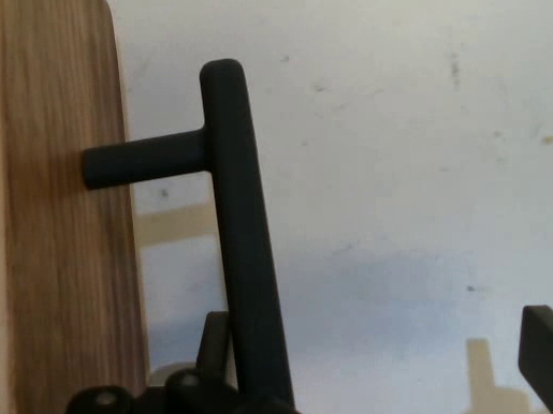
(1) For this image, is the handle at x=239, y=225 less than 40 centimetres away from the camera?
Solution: Yes
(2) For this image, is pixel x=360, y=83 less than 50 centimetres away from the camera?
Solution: Yes
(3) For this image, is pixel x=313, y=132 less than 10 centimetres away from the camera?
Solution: No
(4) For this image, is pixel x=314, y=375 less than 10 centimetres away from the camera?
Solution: No
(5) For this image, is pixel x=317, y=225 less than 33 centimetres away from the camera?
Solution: Yes
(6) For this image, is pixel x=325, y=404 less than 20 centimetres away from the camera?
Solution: No
